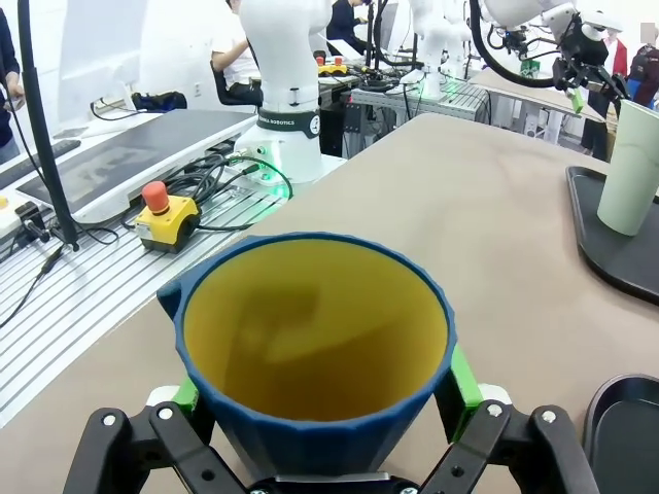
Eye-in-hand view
How far from the camera would you say point (49, 211) is?
581 millimetres
i need the depth for the blue mug seen at (314, 340)
150 millimetres
How far is point (421, 310) from me, looking through this camera?
121 millimetres
